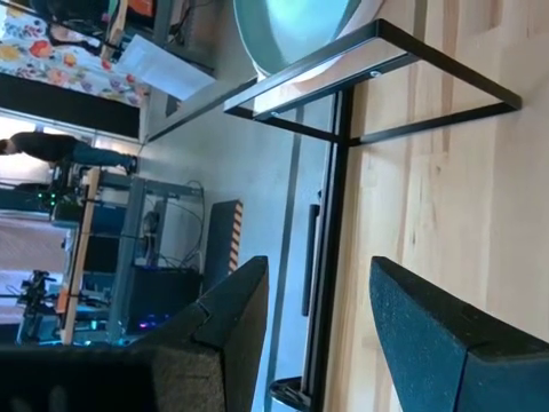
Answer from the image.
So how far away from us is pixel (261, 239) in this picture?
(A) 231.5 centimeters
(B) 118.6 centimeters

(A)

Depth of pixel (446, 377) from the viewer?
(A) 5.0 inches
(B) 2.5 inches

(B)

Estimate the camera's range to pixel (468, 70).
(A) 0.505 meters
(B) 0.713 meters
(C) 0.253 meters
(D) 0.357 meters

(C)

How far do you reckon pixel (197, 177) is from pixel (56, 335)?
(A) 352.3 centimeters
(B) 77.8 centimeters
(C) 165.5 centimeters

(C)

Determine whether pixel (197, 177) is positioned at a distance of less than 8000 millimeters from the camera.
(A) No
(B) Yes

(B)

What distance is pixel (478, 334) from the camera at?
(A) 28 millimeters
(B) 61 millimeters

(B)

